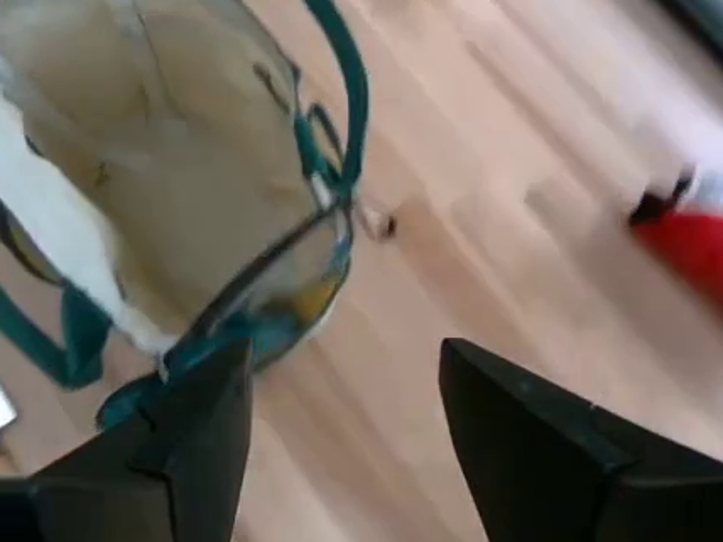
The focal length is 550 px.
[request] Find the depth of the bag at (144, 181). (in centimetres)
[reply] 35.1 cm
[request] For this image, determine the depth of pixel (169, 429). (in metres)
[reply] 0.065 m
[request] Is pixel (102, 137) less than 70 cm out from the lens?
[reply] yes
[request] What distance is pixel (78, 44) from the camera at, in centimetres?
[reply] 25.8 cm
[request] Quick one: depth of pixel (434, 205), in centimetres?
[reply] 37.9 cm
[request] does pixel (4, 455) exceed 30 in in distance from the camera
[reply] no
